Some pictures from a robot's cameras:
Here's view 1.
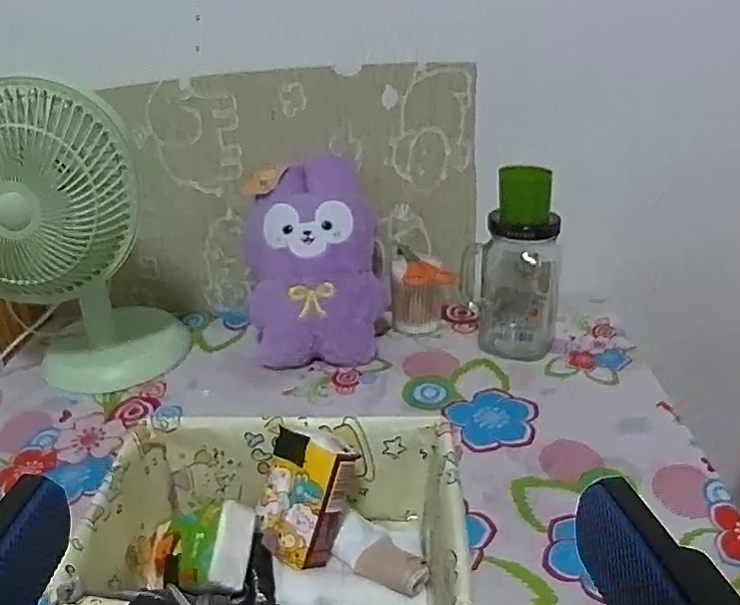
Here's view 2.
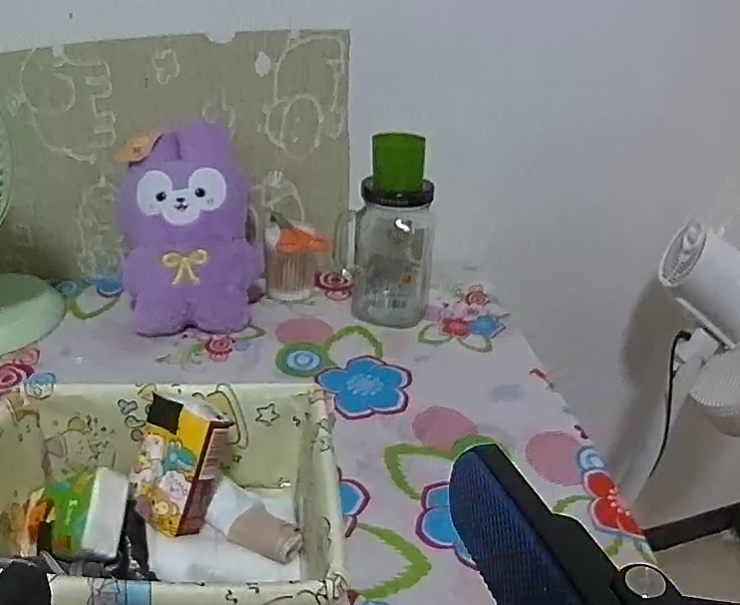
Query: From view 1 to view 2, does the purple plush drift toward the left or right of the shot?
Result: left
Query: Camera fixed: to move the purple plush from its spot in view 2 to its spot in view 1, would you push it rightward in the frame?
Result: yes
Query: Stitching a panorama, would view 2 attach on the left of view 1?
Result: no
